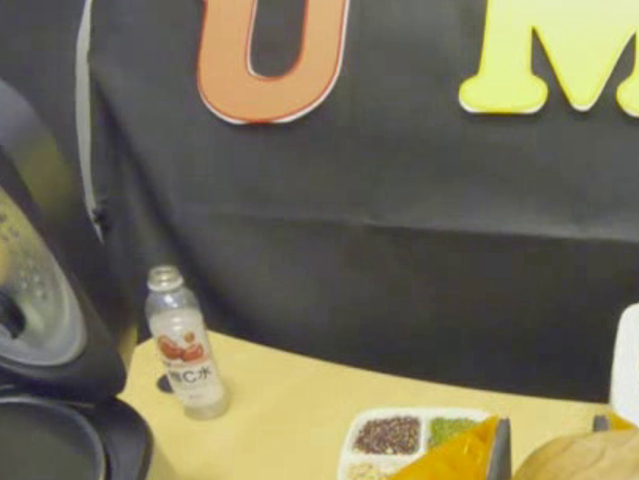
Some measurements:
How far away does the spot at column 617, row 141 sit from the point where this was shot? Round it. Say it as you would aloud.
=> fifty-two centimetres
What's the depth of the spot at column 612, row 236 in this frame? Round it. Say it as you would aloud.
=> fifty-four centimetres
Any idea how far the spot at column 617, row 141 is from the spot at column 280, row 259? Round it. Say it as you would aloud.
=> fifty-two centimetres
